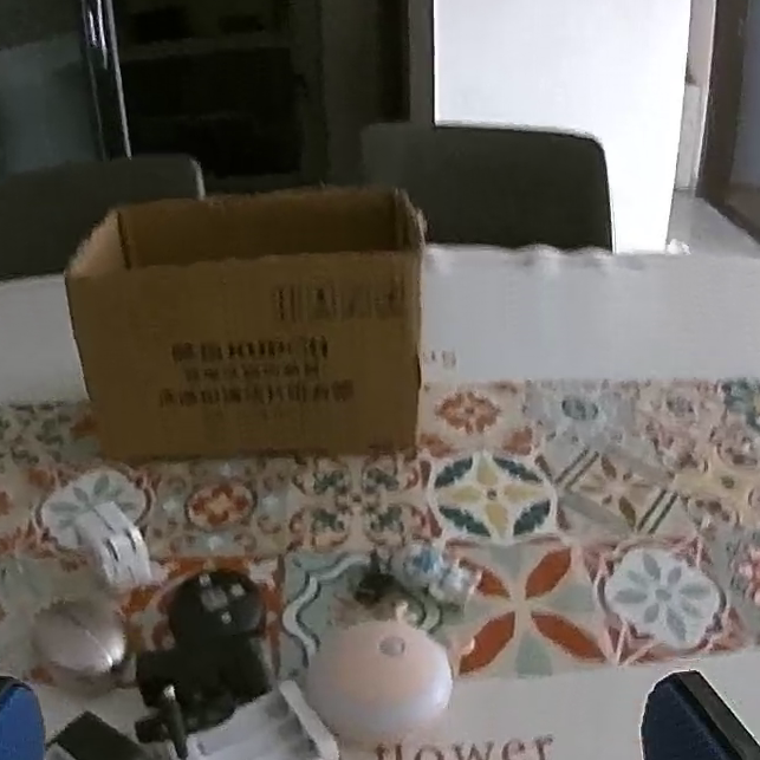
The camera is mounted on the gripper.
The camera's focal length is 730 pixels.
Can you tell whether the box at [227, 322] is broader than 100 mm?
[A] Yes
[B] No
A
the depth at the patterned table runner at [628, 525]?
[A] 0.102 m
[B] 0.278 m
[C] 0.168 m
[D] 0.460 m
D
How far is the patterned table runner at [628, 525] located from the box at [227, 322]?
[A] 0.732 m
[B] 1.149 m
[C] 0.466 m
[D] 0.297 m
D
